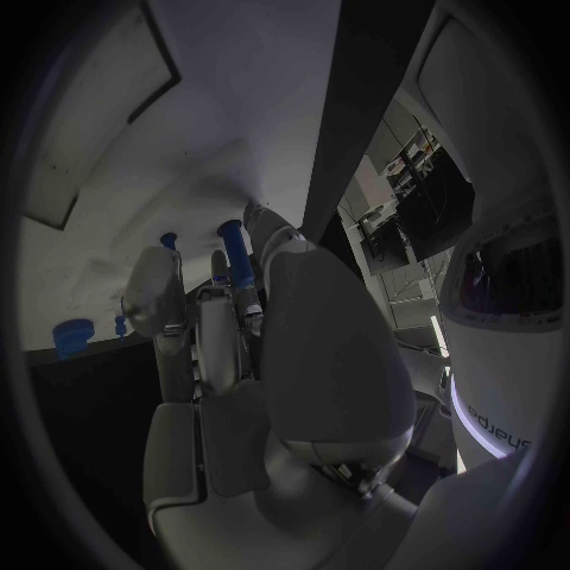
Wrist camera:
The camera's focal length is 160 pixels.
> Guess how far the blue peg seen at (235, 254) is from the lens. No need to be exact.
119 millimeters.
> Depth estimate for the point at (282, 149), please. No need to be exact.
91 millimeters.
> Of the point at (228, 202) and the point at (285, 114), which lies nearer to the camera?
The point at (285, 114).
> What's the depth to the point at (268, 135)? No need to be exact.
78 millimeters.
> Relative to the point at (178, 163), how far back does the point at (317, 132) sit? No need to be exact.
28 millimeters.
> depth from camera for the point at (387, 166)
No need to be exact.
708 millimeters.
